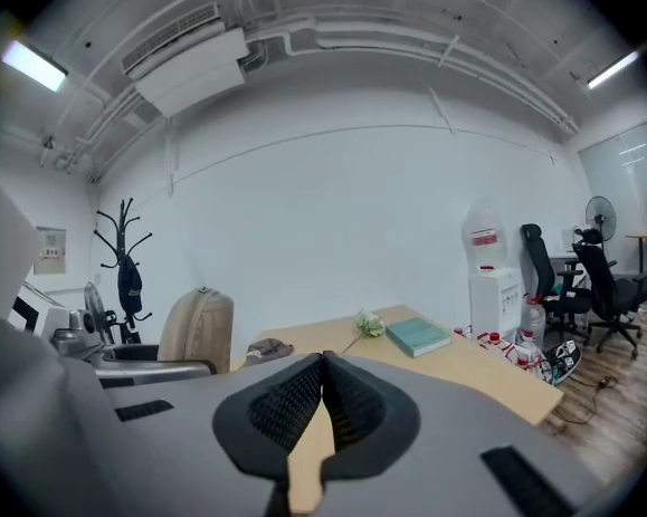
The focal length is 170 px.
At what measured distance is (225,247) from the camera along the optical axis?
4.089 feet

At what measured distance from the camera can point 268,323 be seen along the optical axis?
122.0 centimetres

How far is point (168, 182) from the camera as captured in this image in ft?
4.17

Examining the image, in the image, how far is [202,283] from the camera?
1.24 m

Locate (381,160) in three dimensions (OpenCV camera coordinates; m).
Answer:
(0.479, -0.808, 1.273)

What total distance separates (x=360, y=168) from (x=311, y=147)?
1.426 ft

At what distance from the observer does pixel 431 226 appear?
4.092 feet

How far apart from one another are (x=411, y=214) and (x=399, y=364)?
111.2 centimetres

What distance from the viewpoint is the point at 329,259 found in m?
1.24

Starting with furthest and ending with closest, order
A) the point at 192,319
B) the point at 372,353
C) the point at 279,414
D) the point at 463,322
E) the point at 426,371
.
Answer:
the point at 463,322, the point at 372,353, the point at 426,371, the point at 192,319, the point at 279,414

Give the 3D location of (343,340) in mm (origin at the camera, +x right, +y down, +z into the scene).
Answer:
(106, 417, 816)

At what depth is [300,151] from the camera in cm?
127.8

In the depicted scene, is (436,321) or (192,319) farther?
(436,321)

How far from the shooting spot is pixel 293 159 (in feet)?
4.18

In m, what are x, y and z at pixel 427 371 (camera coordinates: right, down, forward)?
(0.335, 0.352, 0.432)

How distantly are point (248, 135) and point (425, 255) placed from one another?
1.82 m

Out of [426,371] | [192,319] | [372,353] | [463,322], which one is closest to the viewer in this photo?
[192,319]

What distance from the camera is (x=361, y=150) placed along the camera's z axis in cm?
127.8

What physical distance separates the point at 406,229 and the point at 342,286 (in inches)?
25.89

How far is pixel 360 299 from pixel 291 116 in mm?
1696

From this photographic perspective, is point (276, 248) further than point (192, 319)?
Yes

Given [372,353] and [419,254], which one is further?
[419,254]

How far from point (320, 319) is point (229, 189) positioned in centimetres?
129.1
